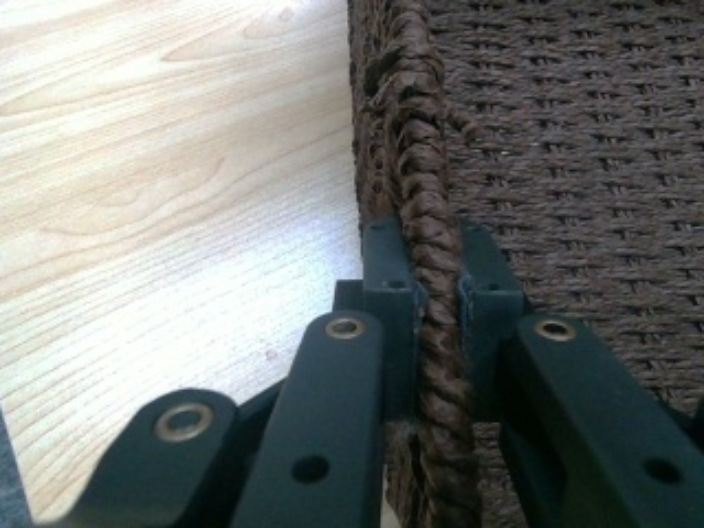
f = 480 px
the spot at (471, 51) distance from lens: 21 cm
the spot at (192, 300) depth from viewpoint: 19 cm
the spot at (702, 38) z-depth: 21 cm
depth to the spot at (687, 364): 17 cm
the spot at (449, 421) distance from lens: 8 cm
the spot at (42, 458) depth value: 18 cm
depth reading for the spot at (377, 335): 8 cm
